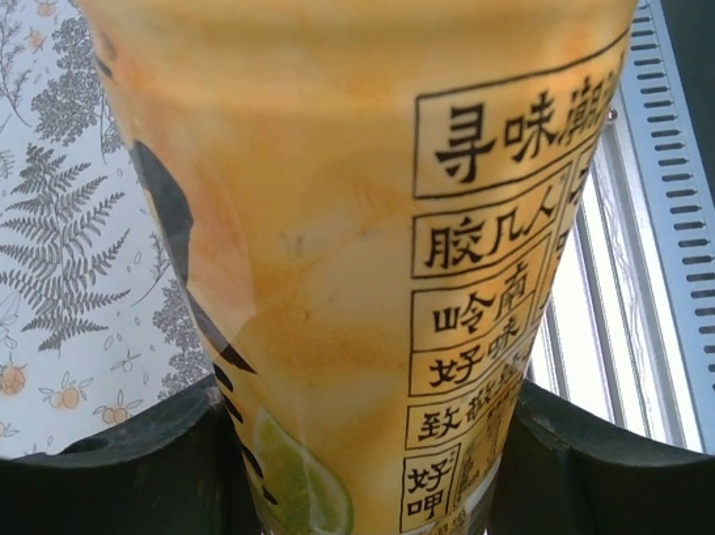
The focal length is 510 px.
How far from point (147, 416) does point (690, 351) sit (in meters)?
0.315

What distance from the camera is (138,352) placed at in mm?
333

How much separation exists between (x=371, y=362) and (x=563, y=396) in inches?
10.93

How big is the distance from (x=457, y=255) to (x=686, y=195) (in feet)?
1.122

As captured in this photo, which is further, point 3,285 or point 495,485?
point 3,285

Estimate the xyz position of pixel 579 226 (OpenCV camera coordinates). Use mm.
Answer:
(142, -26, 326)

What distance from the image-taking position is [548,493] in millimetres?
71

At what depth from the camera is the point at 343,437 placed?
0.066 metres

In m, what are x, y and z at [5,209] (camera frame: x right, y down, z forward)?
(-0.253, -0.041, 0.372)

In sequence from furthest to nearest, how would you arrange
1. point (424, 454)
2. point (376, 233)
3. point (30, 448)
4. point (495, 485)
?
point (30, 448) → point (495, 485) → point (424, 454) → point (376, 233)

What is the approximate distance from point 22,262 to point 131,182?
3.65 inches

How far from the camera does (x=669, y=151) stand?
333 mm

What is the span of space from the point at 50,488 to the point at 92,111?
40.5 cm

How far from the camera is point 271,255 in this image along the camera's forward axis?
51 mm

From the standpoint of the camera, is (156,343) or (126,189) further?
(126,189)

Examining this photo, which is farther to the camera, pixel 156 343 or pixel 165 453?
pixel 156 343

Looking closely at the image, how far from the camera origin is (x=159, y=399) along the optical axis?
323 millimetres

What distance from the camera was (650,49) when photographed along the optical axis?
35.5 cm

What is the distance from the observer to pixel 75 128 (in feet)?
1.261

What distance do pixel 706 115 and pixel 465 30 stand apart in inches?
15.00

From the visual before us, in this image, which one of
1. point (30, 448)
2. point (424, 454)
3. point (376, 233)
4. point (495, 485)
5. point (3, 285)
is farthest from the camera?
point (3, 285)

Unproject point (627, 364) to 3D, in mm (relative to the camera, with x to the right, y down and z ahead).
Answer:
(162, 58, 300)

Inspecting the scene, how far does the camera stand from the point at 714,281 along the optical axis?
307 mm
